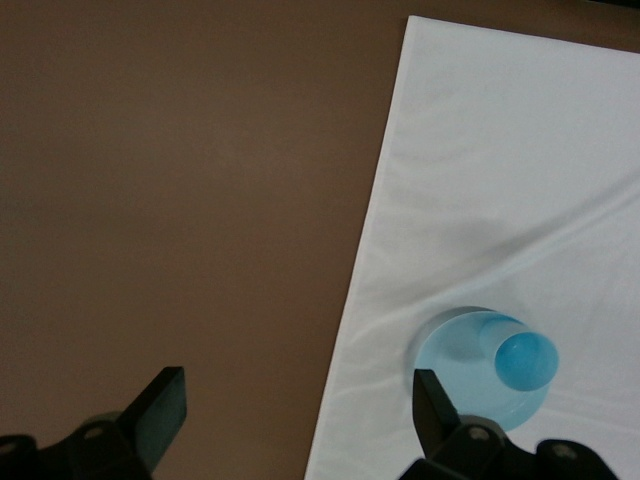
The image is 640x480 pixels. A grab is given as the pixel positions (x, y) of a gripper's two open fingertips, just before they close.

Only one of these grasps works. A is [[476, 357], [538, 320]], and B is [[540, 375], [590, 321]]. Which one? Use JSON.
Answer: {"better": "A", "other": "finger_hits_object"}

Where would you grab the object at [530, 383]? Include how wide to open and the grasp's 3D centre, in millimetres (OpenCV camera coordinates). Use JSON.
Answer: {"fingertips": [[488, 374], [543, 327]], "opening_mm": 90, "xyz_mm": [244, 135, 486]}

